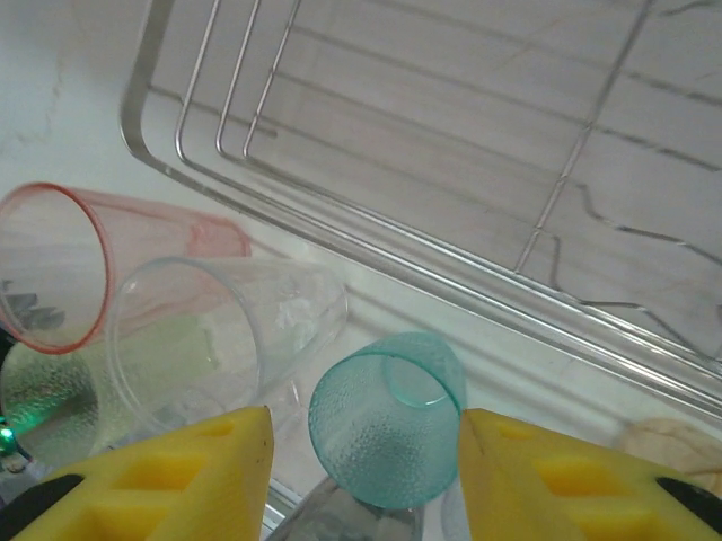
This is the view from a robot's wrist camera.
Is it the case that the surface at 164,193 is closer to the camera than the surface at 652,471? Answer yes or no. no
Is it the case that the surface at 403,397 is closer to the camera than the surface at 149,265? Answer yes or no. no
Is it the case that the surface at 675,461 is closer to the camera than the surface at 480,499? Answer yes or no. no
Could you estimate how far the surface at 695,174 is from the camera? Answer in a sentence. The surface at 695,174 is at a depth of 24.1 centimetres.
